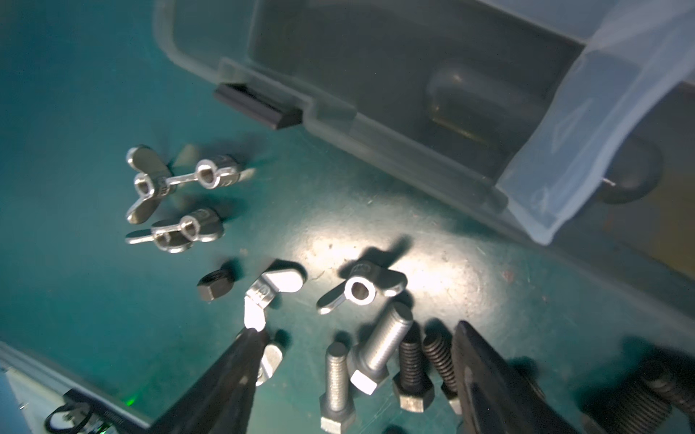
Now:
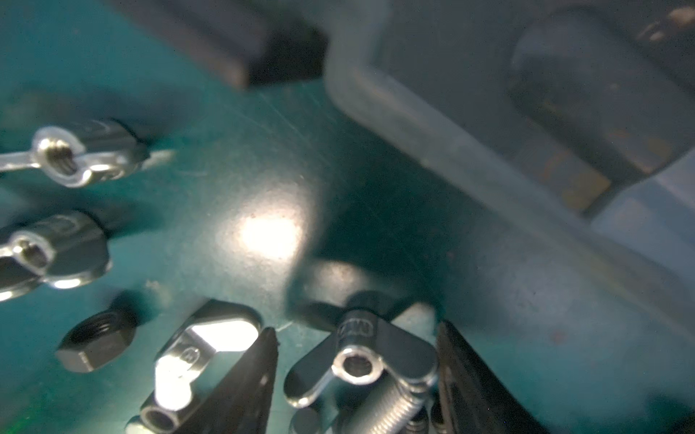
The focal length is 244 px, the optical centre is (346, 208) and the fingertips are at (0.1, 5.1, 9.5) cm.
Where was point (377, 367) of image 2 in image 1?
[371, 291]
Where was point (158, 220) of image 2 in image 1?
[246, 209]
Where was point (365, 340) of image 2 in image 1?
[363, 273]
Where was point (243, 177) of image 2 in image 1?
[290, 178]
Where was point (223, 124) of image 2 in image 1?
[279, 150]
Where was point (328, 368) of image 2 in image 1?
[342, 293]
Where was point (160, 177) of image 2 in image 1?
[248, 183]
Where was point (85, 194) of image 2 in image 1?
[211, 197]
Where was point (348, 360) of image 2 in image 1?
[354, 287]
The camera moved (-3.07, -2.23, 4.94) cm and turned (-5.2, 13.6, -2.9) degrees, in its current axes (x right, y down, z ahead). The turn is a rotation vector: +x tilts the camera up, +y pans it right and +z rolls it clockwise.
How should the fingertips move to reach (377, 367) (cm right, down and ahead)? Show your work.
Match in image 1: (371, 291)
Lens distortion: small
Without the rotation = (371, 291) rotated by (5.2, -13.6, 2.9) degrees = (309, 267)
Shift in y = 267 - 367 = -100 px
Pixels from centre = 267 - 208 = 59 px
Depth = (focal length * move down - pixels from centre * move ahead) / shift = (244 * (-2.23) - 59 * 4.94) / (-100) = (-544.12 - 291.46) / (-100) = -835.58 / (-100) = 8.4 cm
Right of the camera ≈ 1.1 cm
Down from the camera ≈ 5.1 cm
Offset = (right, down, depth) - fingertips = (1.1, 5.1, 8.4) - (0.1, 5.1, 9.5) = (1.0, 0.0, -1.1) cm
Would closing now pinch that exact spot? yes
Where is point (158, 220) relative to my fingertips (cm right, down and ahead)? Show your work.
Match in image 1: (246, 209)
Lens distortion: small
Without the rotation = (246, 209) rotated by (5.2, -13.6, 2.9) degrees = (169, 178)
Shift in y = 178 - 220 = -42 px
Pixels from centre = 178 - 208 = -30 px
Depth = (focal length * move down - pixels from centre * move ahead) / shift = (244 * (-2.23) - (-30) * 4.94) / (-42) = (-544.12 - (-148.2)) / (-42) = -395.92 / (-42) = 9.4 cm
Right of the camera = (x - centre x) * depth / focal length = (158 - 346) * 9.4 / 244 = -7.2 cm
Down from the camera = (y - centre y) * depth / focal length = (220 - 208) * 9.4 / 244 = 0.5 cm
Offset = (right, down, depth) - fingertips = (-7.2, 0.5, 9.4) - (0.1, 5.1, 9.5) = (-7.3, -4.6, -0.1) cm
Would closing now pinch that exact spot? no
